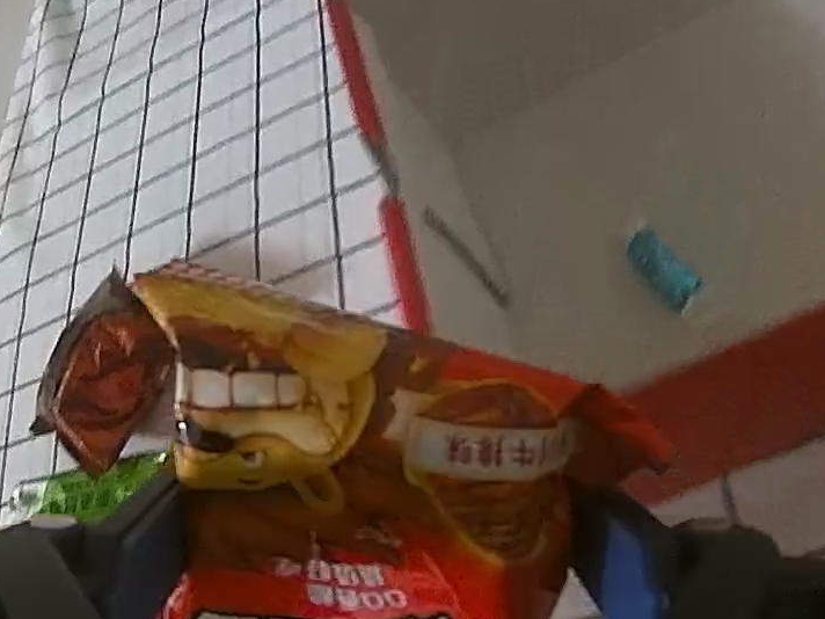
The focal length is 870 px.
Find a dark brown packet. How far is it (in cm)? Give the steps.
Pixel: (109, 364)
Endpoints: (58, 341), (153, 407)
Size in pixels = sqrt((153 - 58)**2 + (407 - 341)**2) = 116 px
Real size ~ 5.8 cm
Distance = focal length * real size / size in pixels = 870 * 5.8 / 116 = 43.5 cm
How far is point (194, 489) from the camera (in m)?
0.12
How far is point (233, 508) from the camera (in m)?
0.12
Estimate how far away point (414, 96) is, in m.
0.38
